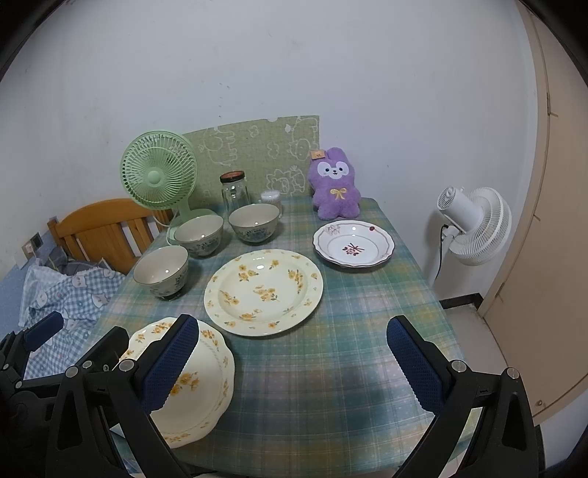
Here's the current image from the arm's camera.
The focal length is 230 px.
Q1. Give me the range from the camera to pixel [324, 204]. [millimeters] A rough figure will do. Return JSON.
A1. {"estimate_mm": 603}

Q2. Give me the range from the camera to pixel [340, 434]. [millimeters] A rough figure will do. Return JSON.
A2. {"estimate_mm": 199}

Q3. Give me the range from the camera to pixel [430, 189]. [millimeters] A rough figure will do. Return JSON.
A3. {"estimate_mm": 707}

Q4. Give me the range from the camera to pixel [329, 302]. [millimeters] A rough figure will do. Return JSON.
A4. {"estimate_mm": 380}

Q5. Give me the range from the camera to pixel [326, 100]. [millimeters] A rough figure will do. Return JSON.
A5. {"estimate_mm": 562}

Q6. Give me the range from the camera to pixel [344, 192]. [millimeters] A rough figure will do. Return JSON.
A6. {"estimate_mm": 591}

Q7. Looking at this photo, what's the depth of pixel [113, 180] (millimeters)? A rough figure will do. Return JSON.
A7. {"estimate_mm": 675}

